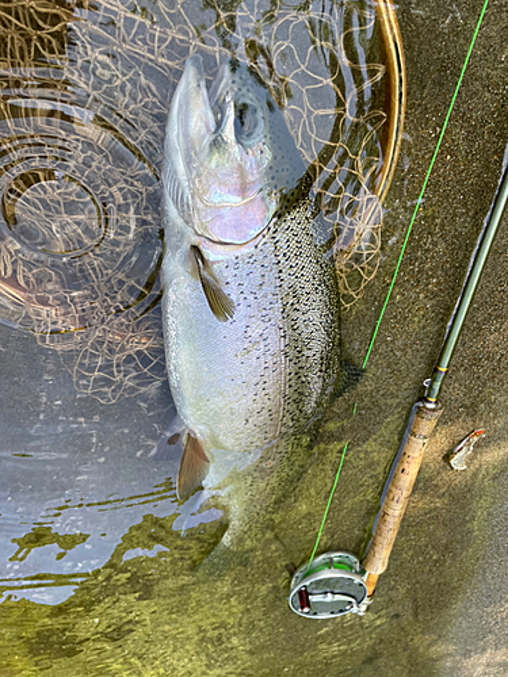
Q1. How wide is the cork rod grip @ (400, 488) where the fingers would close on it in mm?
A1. approximately 22 mm

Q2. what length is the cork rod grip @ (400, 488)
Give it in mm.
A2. approximately 185 mm

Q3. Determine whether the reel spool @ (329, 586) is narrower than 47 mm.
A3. no

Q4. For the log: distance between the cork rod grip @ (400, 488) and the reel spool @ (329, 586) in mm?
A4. approximately 121 mm

